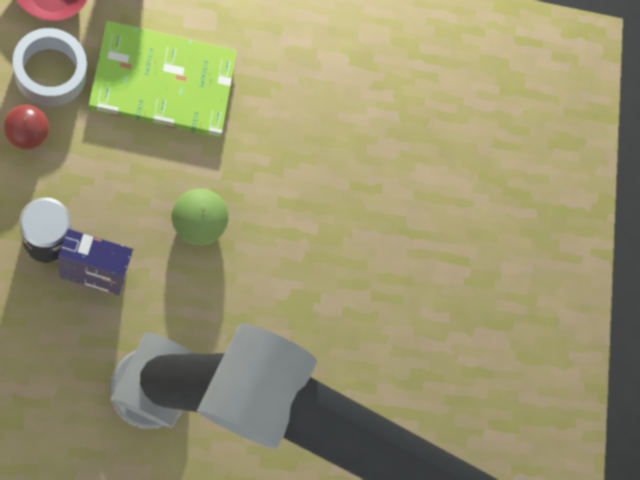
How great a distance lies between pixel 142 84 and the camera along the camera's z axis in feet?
5.164

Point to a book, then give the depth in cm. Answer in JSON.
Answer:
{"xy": [162, 79], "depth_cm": 158.2}

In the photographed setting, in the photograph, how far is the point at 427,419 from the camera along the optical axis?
159.1 centimetres

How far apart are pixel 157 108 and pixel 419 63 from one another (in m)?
0.428

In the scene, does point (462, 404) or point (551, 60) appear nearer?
point (462, 404)

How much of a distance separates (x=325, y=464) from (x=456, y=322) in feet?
0.965

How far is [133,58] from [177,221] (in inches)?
10.27

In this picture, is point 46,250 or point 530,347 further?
point 530,347

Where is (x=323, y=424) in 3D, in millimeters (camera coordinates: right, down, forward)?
(3, 176, 1026)

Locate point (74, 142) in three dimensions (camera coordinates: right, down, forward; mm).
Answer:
(-356, -141, 1558)

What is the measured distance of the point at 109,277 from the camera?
140.6cm

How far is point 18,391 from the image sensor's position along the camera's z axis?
1.470m

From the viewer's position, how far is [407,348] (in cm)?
160.6

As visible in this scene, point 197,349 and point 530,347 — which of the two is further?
point 530,347

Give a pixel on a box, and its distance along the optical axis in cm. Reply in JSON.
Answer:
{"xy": [94, 262], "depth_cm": 136.4}

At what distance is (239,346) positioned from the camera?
3.341 ft

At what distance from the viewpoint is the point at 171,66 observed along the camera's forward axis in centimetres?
158.9

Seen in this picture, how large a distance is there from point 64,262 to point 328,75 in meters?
0.526

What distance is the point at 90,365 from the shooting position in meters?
1.499
